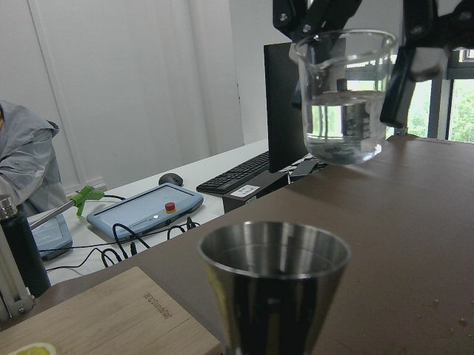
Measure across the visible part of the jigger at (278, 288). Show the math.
Physical span ≈ 3.5 cm
Edges: (212, 288), (335, 288)
Apparent span = 335 − 212 = 123 px
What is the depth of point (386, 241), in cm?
60.3
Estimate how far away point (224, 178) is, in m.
1.219
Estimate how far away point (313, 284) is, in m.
0.088
